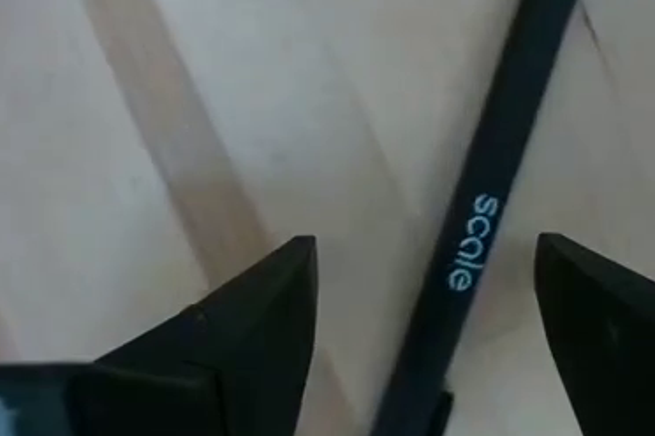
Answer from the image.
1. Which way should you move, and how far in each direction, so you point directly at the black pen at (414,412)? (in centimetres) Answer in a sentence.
Depth aside, aligning with the black pen at (414,412) needs a move of 0.3 centimetres to the left and 3.0 centimetres down.
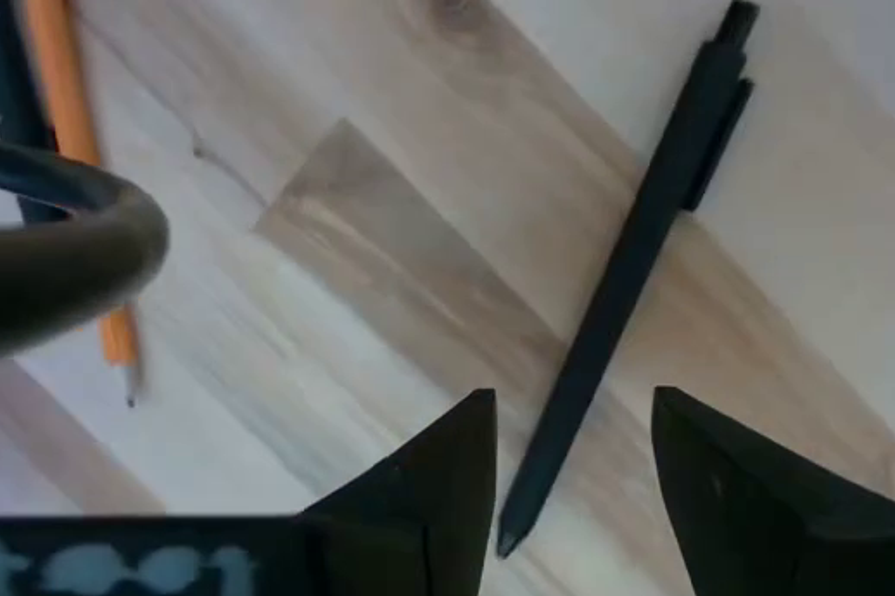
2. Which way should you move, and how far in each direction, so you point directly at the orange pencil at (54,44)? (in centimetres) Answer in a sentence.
Depth aside, aligning with the orange pencil at (54,44) needs a move of 13.2 centimetres to the left and 7.3 centimetres up.
